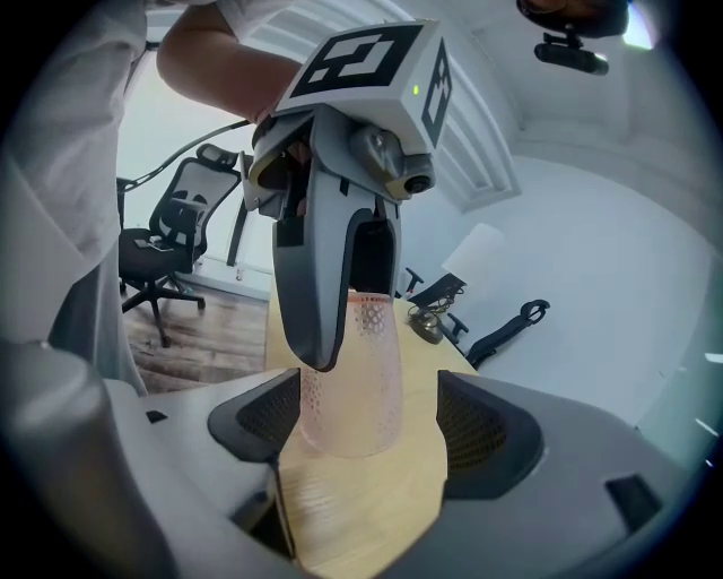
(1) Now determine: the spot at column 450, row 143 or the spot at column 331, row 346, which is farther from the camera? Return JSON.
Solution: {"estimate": "spot at column 450, row 143"}
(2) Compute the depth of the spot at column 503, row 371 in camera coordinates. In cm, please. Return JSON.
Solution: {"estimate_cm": 105.0}
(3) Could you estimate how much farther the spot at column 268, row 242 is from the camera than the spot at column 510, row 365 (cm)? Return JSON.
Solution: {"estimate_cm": 41.6}
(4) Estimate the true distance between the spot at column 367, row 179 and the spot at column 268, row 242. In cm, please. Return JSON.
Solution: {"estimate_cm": 163.9}
